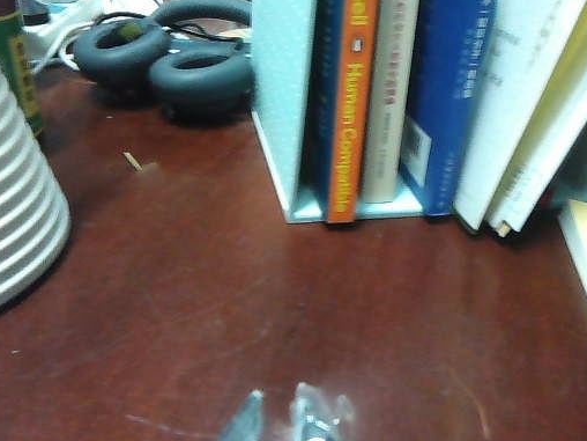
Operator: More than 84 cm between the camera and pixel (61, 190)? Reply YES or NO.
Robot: NO
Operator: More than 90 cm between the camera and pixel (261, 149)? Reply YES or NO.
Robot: NO
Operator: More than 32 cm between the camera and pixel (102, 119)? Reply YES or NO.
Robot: YES
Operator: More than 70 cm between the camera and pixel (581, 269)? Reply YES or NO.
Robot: NO
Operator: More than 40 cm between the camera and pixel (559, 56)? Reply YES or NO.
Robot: NO
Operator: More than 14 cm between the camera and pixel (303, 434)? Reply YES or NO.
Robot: YES
